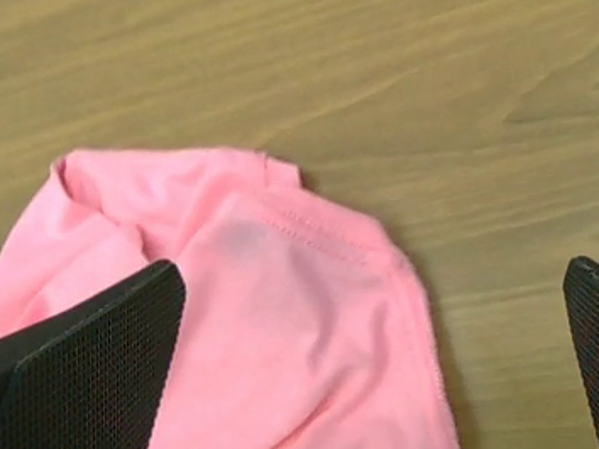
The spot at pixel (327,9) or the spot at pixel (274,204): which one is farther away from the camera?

the spot at pixel (327,9)

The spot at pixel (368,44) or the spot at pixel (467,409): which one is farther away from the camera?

the spot at pixel (368,44)

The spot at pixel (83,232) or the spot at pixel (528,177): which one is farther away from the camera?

the spot at pixel (83,232)

